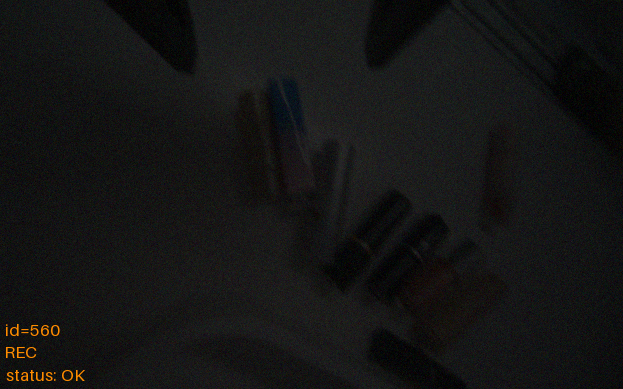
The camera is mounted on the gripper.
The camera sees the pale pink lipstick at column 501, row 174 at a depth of 19.7 cm.
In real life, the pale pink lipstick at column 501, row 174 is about 9.2 cm long.
